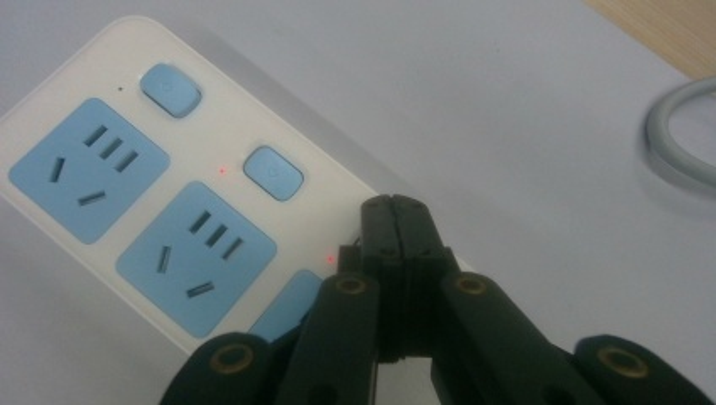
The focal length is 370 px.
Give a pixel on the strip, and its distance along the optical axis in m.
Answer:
(127, 184), 0.108 m

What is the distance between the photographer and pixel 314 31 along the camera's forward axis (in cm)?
15.6

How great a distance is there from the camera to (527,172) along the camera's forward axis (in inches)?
5.98

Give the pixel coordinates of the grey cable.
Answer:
(674, 144)

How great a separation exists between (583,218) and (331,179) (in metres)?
0.108

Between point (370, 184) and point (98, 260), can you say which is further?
point (370, 184)

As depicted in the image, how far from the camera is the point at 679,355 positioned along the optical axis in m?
0.143

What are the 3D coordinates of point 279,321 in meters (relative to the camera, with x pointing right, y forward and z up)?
(-0.022, 0.104, -0.034)

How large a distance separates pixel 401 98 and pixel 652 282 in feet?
0.416

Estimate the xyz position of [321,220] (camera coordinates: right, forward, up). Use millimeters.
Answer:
(-11, 111, -5)

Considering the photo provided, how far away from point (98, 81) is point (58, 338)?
0.088 m

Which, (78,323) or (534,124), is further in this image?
(534,124)

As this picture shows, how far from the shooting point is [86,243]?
104 mm

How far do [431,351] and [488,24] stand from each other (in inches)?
5.75

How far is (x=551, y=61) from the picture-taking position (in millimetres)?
163

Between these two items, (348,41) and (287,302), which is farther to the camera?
(348,41)

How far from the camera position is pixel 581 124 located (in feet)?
0.519

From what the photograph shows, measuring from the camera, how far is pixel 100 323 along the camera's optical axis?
127 mm

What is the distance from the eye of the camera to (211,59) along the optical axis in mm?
150
